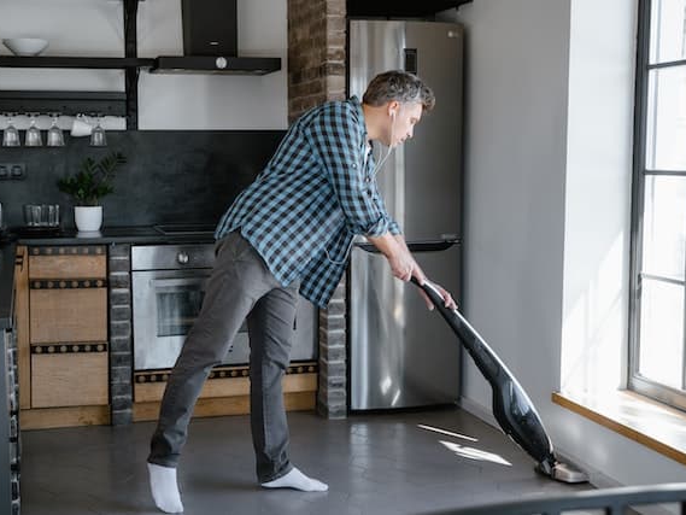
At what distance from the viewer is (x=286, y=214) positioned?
10.7 feet

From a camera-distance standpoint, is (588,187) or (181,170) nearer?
(588,187)

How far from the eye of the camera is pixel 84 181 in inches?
186

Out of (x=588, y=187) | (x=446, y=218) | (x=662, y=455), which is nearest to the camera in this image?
(x=662, y=455)

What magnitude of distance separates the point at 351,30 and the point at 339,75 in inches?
8.1

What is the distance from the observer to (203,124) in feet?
16.6

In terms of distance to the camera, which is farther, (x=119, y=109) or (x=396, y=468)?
(x=119, y=109)

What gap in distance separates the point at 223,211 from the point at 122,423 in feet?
3.92

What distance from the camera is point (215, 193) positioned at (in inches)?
201

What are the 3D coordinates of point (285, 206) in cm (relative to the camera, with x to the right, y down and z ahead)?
(-18, -16, 328)

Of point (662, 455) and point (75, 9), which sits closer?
point (662, 455)

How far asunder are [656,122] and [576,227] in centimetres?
48

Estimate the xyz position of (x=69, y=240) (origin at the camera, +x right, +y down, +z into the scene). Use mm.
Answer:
(-1163, -72, 4360)

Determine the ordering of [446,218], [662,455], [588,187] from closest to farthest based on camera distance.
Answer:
[662,455], [588,187], [446,218]

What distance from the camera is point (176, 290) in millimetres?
4498

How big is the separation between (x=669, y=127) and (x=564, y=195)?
45cm

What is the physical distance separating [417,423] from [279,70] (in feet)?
5.81

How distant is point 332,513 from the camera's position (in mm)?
3420

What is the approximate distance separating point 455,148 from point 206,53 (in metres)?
1.23

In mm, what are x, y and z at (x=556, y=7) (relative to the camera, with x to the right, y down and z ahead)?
(805, -941, 3894)

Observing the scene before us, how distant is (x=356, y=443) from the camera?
424cm

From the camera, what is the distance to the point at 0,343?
2.33 m

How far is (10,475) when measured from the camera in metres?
2.40
